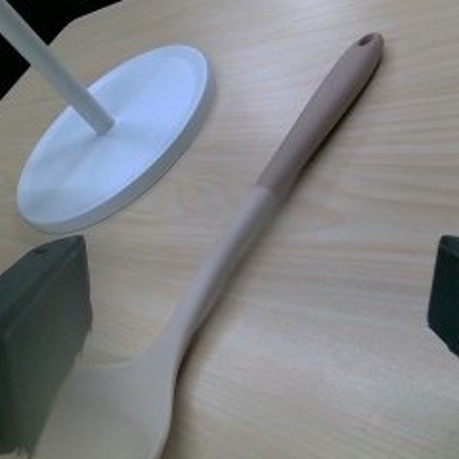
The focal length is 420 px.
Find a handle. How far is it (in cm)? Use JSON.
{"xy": [347, 81], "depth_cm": 23.3}
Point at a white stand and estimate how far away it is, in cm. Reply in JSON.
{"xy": [96, 163], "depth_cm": 33.6}
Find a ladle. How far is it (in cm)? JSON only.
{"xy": [109, 417], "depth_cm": 19.8}
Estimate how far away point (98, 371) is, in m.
0.214
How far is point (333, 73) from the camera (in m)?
0.239
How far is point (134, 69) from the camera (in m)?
0.405
